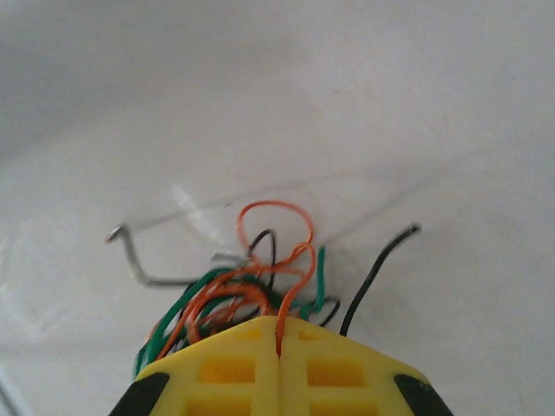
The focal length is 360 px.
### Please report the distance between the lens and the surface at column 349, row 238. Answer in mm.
Approximately 159 mm.

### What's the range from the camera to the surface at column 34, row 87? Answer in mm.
That's 209 mm.

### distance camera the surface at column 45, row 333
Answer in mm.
Somewhere near 223 mm.

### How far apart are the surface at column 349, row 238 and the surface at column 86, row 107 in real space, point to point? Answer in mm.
161 mm or so.

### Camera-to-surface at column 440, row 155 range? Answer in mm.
About 145 mm from the camera.

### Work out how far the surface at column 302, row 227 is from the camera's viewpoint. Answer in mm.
Depth: 165 mm.

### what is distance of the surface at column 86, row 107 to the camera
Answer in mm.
About 198 mm from the camera.

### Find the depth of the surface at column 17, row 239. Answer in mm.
It's roughly 224 mm from the lens.

